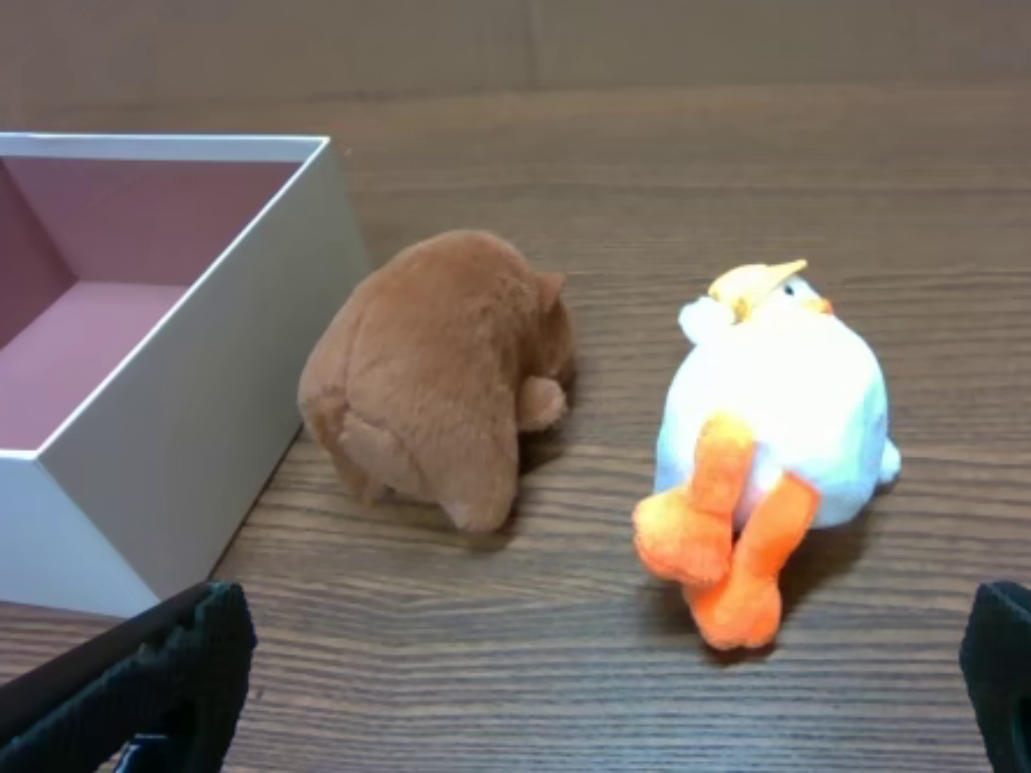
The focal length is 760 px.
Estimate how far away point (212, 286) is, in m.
0.27
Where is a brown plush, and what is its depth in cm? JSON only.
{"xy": [442, 384], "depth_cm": 25.2}
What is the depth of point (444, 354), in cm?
25.4
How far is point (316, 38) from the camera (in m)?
0.59
